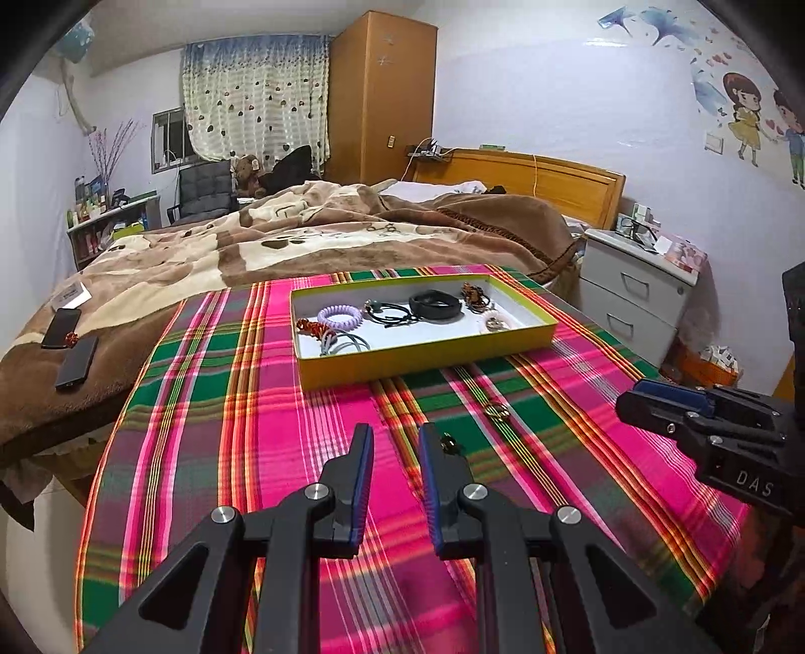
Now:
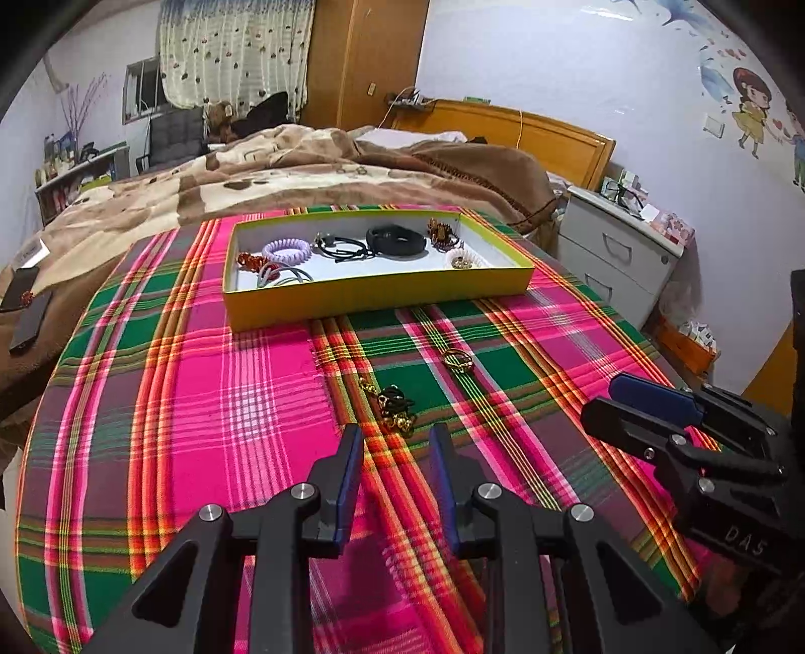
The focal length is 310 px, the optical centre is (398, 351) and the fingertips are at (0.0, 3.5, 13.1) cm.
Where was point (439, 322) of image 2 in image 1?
[479, 379]
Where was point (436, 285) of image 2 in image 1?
[475, 347]
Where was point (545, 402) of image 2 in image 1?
[569, 441]
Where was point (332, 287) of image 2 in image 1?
[389, 353]
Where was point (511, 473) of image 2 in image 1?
[544, 499]
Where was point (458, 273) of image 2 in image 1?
[493, 336]
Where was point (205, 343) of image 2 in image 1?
[279, 400]
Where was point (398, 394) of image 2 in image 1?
[451, 441]
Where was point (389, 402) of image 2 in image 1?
[445, 447]
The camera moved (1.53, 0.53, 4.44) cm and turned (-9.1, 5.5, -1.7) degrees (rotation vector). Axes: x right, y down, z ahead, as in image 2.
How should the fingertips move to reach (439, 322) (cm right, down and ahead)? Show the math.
In image 1: (479, 379)
Lens distortion: small
With the camera's turn undone = (479, 379) rotated by (9.1, -5.5, 1.7) degrees = (448, 331)
Parallax in x = 448 - 439 = 9 px, too small to triangulate
Depth by eye ≈ 24.2 cm
Right of the camera = (x - centre x) · depth / focal length = (439 - 398) · 24.2 / 310 = 3.2 cm
Down from the camera = (y - centre y) · depth / focal length = (322 - 351) · 24.2 / 310 = -2.3 cm
Offset = (right, down, depth) - fingertips = (3.2, -2.3, 24.2) - (0.0, 3.5, 13.1) = (3.2, -5.8, 11.1) cm
If I closed now, would that point be between the fingertips? no
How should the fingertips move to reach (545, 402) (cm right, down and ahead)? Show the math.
In image 1: (569, 441)
Lens distortion: too large to triangulate
Depth by eye ≈ 19.3 cm
Right of the camera ≈ 10.0 cm
Down from the camera ≈ 3.5 cm
Offset = (right, down, depth) - fingertips = (10.0, 3.5, 19.3) - (0.0, 3.5, 13.1) = (10.0, 0.0, 6.2) cm
If I closed now, would that point be between the fingertips? no
